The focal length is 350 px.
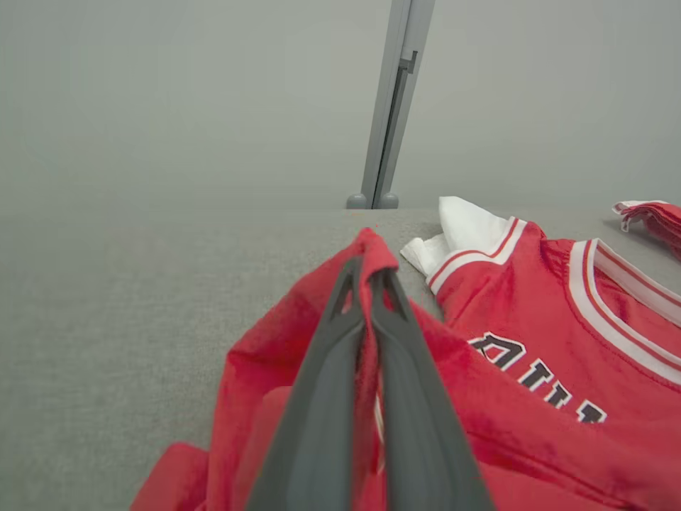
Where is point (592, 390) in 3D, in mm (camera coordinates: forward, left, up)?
(202, -157, -85)

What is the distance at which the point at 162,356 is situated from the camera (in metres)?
0.210

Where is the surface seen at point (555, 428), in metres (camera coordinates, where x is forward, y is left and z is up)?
(0.152, -0.100, -0.081)

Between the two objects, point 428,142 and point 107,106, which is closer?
point 107,106

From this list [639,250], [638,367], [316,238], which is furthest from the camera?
[639,250]

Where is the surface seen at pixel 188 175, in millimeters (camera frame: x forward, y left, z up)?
(627, 262, 140)

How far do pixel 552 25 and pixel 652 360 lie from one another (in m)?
0.618

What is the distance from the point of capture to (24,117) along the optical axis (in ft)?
1.740

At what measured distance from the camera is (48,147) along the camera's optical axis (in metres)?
0.561

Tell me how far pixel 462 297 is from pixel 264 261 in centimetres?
16.0

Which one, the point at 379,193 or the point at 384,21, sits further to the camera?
the point at 379,193

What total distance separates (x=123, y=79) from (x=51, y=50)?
0.298 feet

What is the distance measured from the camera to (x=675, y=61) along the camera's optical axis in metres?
0.636

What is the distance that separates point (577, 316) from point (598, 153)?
0.726 meters

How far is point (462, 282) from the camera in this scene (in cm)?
24.6

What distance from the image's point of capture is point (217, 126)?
1.912 feet

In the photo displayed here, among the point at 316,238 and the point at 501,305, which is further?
the point at 316,238

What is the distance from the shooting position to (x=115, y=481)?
0.514 feet

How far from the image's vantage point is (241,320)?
23.8 centimetres

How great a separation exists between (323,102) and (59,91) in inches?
15.09

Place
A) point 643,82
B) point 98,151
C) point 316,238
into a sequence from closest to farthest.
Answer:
point 316,238, point 98,151, point 643,82

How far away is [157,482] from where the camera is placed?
5.78 inches

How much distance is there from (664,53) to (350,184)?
2.336 feet
